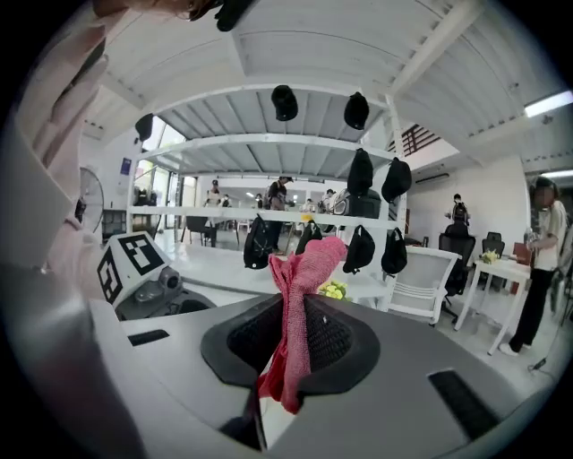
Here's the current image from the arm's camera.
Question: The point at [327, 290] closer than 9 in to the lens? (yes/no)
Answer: No

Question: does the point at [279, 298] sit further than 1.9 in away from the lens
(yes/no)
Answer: Yes

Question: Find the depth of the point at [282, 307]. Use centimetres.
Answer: ~9.6 cm

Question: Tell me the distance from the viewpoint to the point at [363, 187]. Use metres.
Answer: ~0.639 m

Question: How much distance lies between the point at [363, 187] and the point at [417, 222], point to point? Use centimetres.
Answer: ~446.6 cm

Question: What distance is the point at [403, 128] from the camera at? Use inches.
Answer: ~113.8 in

